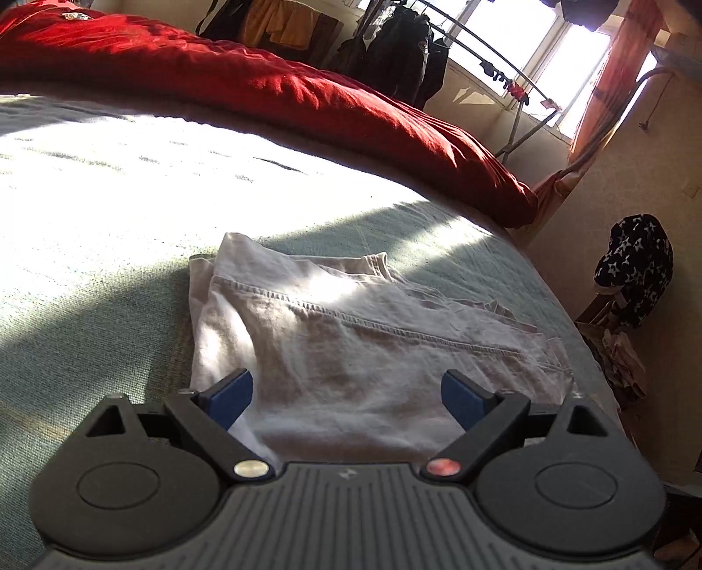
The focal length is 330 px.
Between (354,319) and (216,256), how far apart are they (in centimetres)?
12.0

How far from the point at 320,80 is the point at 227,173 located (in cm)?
41.6

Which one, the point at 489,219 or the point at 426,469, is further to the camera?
the point at 489,219

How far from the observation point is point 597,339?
3.201ft

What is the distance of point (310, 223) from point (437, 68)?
1933mm

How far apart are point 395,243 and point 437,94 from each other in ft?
7.784

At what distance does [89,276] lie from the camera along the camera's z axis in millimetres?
173

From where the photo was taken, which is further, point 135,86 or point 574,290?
point 574,290

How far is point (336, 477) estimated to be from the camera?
2.29 inches

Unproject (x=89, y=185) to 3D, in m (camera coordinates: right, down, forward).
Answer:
(-0.249, -0.107, 0.229)

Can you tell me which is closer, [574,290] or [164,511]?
[164,511]

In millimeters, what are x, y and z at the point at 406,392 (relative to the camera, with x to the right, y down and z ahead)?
(42, 69, 225)

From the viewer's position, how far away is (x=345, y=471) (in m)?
0.060

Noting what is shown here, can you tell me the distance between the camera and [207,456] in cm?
6.5

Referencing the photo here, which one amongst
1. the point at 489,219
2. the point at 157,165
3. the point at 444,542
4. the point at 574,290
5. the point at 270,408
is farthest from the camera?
the point at 574,290

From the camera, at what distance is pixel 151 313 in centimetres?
18.2

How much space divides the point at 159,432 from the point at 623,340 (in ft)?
4.626

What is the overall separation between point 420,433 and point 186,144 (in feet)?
1.411

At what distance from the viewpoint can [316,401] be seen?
0.190 meters

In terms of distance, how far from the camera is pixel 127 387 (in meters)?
0.143

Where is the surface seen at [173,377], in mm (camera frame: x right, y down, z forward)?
(-98, 46, 162)

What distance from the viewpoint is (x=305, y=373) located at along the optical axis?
198 millimetres

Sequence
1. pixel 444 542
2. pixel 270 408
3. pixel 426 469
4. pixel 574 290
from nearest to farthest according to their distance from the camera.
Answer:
pixel 444 542, pixel 426 469, pixel 270 408, pixel 574 290
